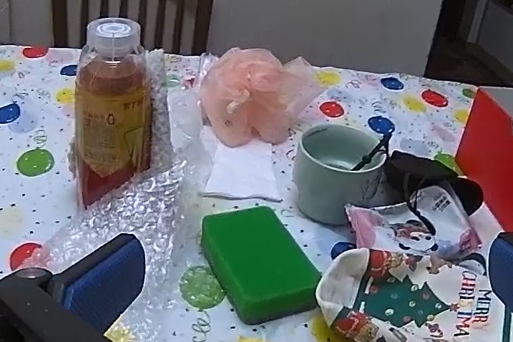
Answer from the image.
Out of the green sponge and the pale green mug, the one further from the camera is the pale green mug.
Side to side, the width of the pale green mug is about 0.080 meters.
The 3D distance between the pale green mug at pixel [328, 184] and the bubble wrap at pixel [153, 207] comes to 0.158 meters.
The distance between the camera and the bubble wrap comes out to 0.400 meters.
